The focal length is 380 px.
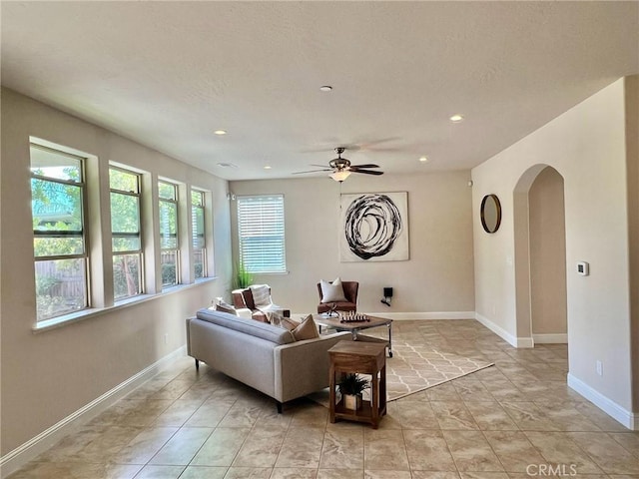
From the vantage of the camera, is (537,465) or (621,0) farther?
(537,465)

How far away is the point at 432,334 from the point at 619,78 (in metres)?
4.26

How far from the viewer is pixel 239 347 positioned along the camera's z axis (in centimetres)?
380

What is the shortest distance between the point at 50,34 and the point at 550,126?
4.41 metres

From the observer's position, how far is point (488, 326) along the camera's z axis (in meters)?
6.36

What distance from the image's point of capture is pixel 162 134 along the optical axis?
13.5 ft

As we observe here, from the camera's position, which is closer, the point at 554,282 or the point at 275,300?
the point at 554,282

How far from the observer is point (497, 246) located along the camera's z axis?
580cm

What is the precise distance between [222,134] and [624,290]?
4.00 m

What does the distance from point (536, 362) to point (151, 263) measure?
16.1 feet

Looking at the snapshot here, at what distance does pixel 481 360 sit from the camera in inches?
188

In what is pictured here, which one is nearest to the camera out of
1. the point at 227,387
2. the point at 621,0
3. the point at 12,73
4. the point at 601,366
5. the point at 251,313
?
the point at 621,0

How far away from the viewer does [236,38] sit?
86.2 inches

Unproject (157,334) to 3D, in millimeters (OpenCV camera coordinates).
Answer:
(-2021, 1188, 4719)

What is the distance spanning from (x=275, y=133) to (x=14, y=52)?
234 centimetres

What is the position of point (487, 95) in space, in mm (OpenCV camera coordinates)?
(1422, -1219, 3201)

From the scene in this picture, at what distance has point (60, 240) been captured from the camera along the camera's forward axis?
11.2 ft

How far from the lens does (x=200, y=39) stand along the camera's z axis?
219 centimetres

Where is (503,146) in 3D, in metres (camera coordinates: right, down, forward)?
(2.49, -1.26, 5.13)

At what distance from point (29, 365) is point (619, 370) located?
4.65 metres

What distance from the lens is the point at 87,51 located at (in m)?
2.28

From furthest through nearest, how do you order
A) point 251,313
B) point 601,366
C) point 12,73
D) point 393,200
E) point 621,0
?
point 393,200, point 251,313, point 601,366, point 12,73, point 621,0

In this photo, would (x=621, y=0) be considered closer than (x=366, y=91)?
Yes
